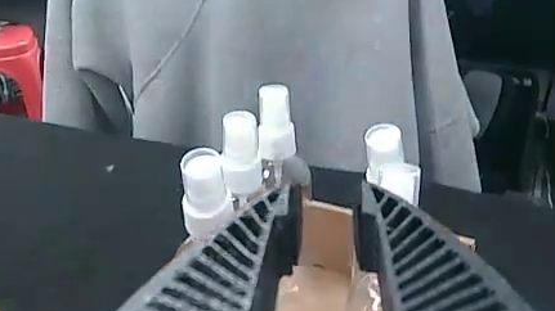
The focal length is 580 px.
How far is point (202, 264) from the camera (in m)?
0.095
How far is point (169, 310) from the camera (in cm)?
8.6
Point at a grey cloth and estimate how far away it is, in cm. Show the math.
Pixel: (253, 25)
Edges: (49, 0), (456, 64)
Size in the image = √((456 - 49)² + (64 - 0)²) = 412 px
Physical size ≈ 47.1 cm
Distance from the camera = focal length × physical size / size in the image = 580 × 47.1 / 412 = 66.3 cm
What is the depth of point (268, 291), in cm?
10.2
